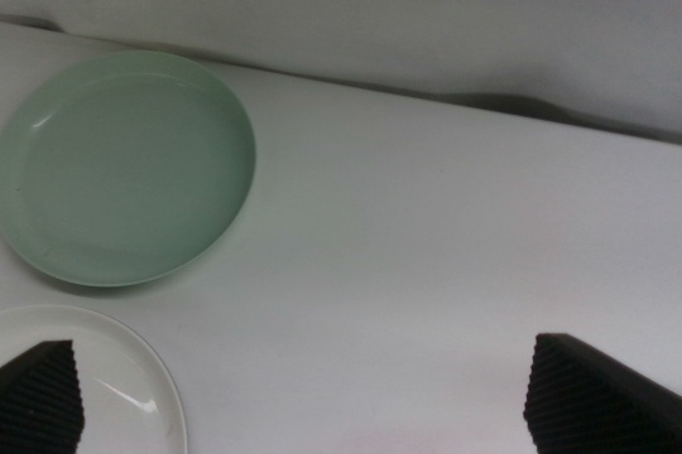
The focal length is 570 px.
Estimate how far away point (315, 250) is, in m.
0.401
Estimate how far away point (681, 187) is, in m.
0.412
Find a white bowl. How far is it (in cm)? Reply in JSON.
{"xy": [119, 375], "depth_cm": 37.4}
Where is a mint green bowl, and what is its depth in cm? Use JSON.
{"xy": [123, 167], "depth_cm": 44.2}
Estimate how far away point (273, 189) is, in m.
0.421
